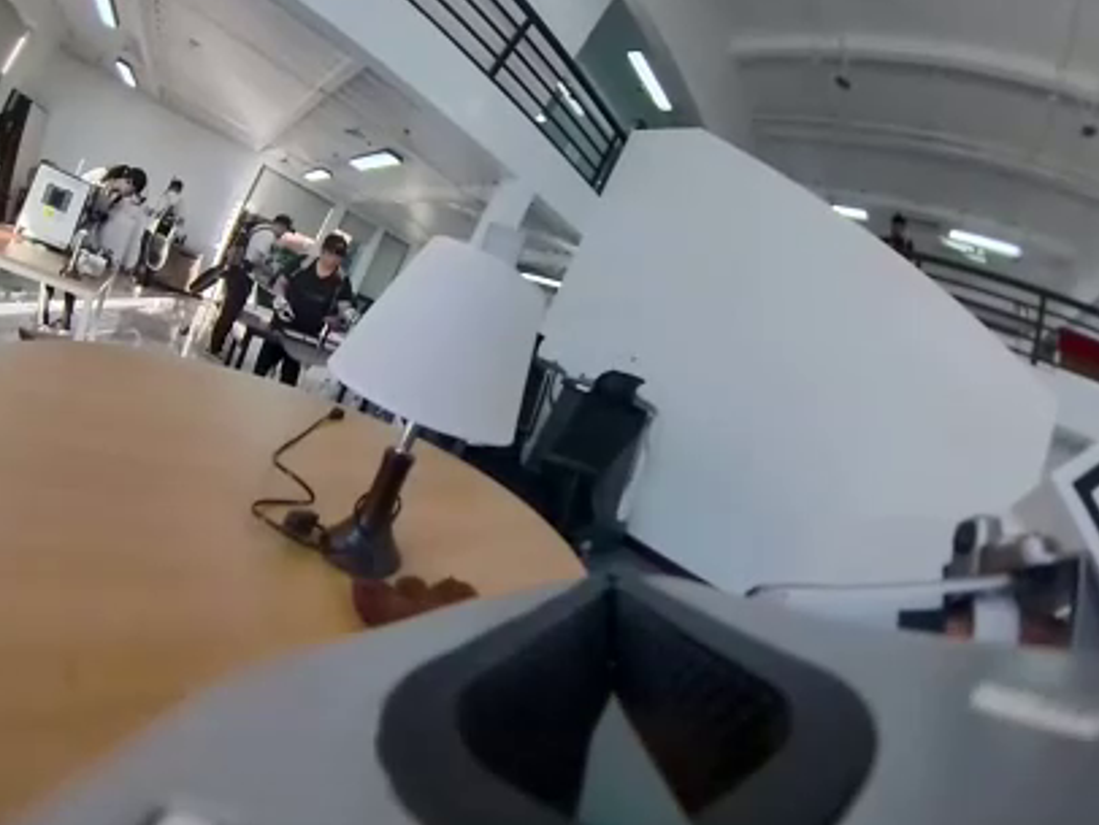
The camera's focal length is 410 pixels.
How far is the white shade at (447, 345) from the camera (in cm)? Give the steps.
Actual size ≈ 16.5 cm
Edge pixels: (411, 419), (492, 257)
Apparent size = √((492 − 411)² + (419 − 257)²) = 181 px
Distance = focal length × actual size / apparent size = 410 × 16.5 / 181 = 37.4 cm
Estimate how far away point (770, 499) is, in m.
2.290
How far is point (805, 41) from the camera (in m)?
3.452
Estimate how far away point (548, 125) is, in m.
3.213
